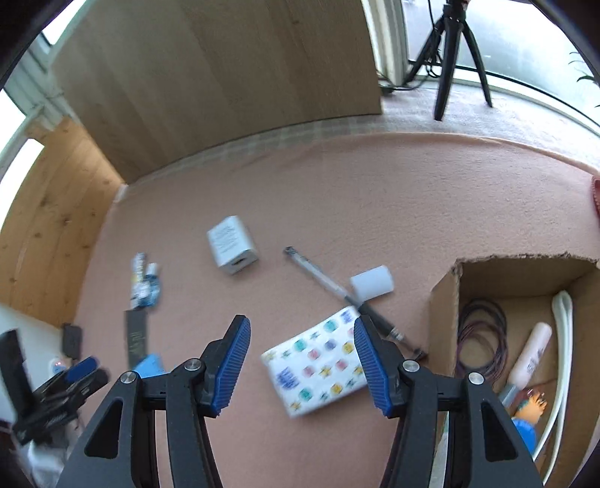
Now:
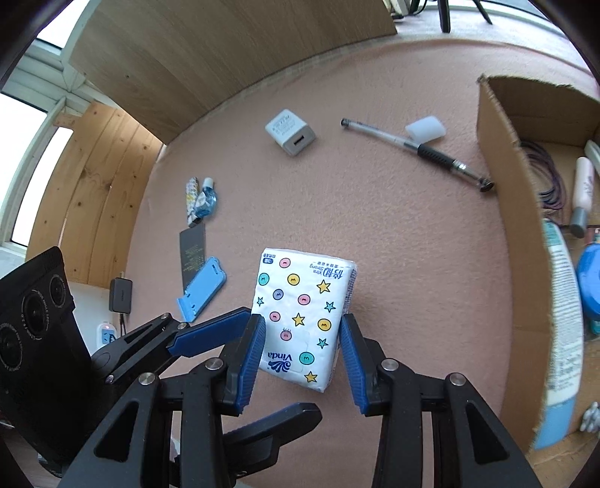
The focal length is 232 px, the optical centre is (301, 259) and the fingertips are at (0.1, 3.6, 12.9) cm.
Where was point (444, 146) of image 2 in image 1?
[389, 304]
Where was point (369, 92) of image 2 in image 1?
[329, 205]
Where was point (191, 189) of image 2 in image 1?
[137, 267]
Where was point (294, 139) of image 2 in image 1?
[232, 262]
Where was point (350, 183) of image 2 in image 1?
[281, 327]
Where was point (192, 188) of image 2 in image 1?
[138, 267]
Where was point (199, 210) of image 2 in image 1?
[141, 300]
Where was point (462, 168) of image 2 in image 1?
[399, 338]
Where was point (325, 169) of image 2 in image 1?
[260, 303]
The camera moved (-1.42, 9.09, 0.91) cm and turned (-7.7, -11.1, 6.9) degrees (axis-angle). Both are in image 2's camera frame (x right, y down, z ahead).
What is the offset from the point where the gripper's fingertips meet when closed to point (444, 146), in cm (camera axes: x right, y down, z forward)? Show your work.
In image 1: (389, 304)
Lens distortion: too large to triangulate
Depth ≈ 14.0 cm
Right of the camera ≈ 11.2 cm
Down from the camera ≈ -8.8 cm
From the fingertips = (right, down, depth) - fingertips = (11.2, -8.8, 14.0) - (0.1, 3.6, 12.9) = (11.1, -12.4, 1.1) cm
Would closing now pinch that exact spot? no
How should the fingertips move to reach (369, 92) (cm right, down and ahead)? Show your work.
In image 1: (329, 205)
Lens distortion: too large to triangulate
Depth ≈ 18.5 cm
Right of the camera ≈ 7.0 cm
Down from the camera ≈ -17.1 cm
From the fingertips = (right, down, depth) - fingertips = (7.0, -17.1, 18.5) - (0.1, 3.6, 12.9) = (6.9, -20.7, 5.6) cm
Would closing now pinch that exact spot? no
